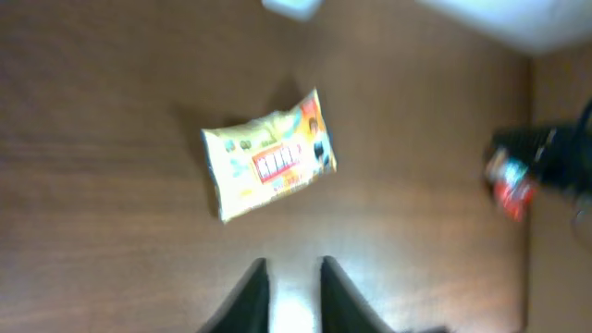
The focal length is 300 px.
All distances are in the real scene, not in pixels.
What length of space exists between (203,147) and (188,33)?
16.4 cm

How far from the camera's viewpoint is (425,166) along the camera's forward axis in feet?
2.127

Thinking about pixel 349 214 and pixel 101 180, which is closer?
pixel 101 180

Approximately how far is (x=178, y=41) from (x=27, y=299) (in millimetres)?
366

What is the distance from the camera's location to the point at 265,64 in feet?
1.581

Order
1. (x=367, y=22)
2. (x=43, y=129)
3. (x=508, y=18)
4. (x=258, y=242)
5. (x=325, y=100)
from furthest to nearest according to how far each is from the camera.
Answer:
(x=508, y=18) → (x=367, y=22) → (x=325, y=100) → (x=258, y=242) → (x=43, y=129)

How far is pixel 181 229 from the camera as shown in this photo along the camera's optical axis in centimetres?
41.7

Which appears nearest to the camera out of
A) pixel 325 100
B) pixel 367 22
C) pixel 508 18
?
pixel 325 100

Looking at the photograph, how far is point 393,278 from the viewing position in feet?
1.965

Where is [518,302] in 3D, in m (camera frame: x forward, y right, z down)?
(0.809, 0.603, 0.367)

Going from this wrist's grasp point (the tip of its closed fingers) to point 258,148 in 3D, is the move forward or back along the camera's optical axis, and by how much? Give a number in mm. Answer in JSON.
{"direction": "forward", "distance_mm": 351}

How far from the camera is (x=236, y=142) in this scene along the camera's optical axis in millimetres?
427

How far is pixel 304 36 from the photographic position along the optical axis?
51.7 cm

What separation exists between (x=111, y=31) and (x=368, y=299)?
0.596 meters

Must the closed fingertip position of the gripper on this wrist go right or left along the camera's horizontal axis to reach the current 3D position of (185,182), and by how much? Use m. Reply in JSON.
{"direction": "left", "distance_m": 0.156}

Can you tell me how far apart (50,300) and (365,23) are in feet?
2.131

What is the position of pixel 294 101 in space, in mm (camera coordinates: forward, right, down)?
(505, -5, -111)

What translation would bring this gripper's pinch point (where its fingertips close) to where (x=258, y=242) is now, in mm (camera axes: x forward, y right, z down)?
(373, -59, 84)

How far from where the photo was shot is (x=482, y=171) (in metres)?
0.744

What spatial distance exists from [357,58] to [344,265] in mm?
385

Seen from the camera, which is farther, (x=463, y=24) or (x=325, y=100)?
(x=463, y=24)

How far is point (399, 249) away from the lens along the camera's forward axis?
607 millimetres

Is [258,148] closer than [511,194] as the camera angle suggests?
Yes

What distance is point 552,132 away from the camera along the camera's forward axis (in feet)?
1.121

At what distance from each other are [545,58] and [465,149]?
1.437 feet

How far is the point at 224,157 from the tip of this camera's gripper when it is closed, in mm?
338

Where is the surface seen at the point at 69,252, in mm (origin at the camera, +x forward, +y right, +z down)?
(358, -274, 103)
